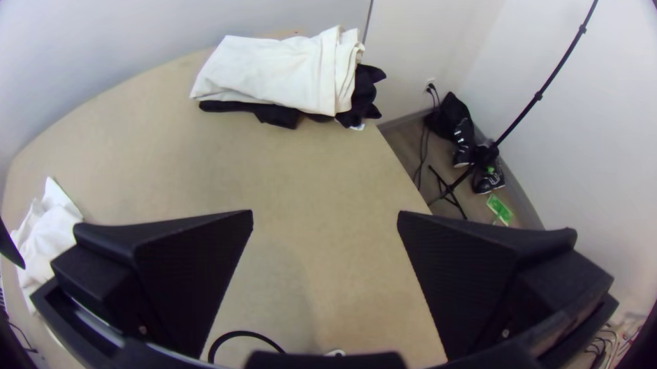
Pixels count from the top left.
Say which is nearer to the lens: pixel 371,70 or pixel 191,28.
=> pixel 371,70
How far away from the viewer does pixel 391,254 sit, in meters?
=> about 0.305 metres
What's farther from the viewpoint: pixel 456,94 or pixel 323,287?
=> pixel 456,94
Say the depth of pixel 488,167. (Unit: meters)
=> about 1.348 metres
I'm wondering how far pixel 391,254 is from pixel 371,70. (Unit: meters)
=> about 0.301 metres
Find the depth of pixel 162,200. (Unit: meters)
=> about 0.301 metres
